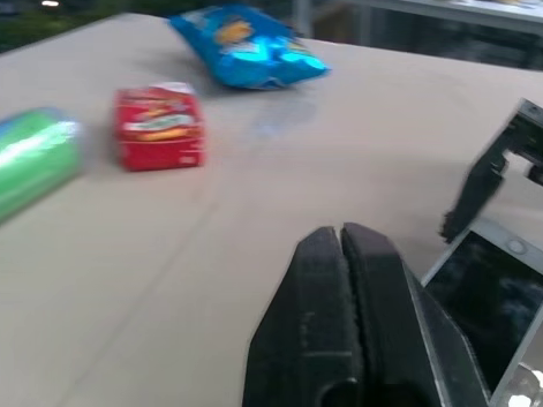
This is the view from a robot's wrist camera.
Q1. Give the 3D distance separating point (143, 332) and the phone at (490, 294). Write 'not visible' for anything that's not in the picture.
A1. approx. 172 millimeters

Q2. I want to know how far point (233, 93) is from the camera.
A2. approx. 520 millimeters

